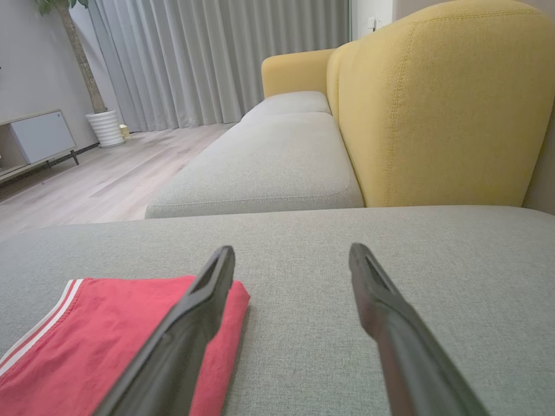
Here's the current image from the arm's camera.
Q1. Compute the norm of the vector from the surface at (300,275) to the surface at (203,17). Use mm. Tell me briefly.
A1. Looks like 3938 millimeters.

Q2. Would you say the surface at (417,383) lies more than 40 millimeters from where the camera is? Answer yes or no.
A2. yes

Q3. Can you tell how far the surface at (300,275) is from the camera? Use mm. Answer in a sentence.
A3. The camera is 332 millimeters from the surface at (300,275).

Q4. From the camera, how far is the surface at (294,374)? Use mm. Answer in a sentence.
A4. The surface at (294,374) sits about 228 millimeters away.

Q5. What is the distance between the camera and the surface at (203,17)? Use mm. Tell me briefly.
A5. 3433 millimeters, roughly.

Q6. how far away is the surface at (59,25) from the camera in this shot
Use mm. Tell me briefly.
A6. About 3047 millimeters.

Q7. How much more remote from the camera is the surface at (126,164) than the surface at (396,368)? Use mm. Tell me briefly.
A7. Around 2470 millimeters deeper.

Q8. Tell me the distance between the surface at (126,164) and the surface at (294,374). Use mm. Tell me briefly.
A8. Close to 2707 millimeters.

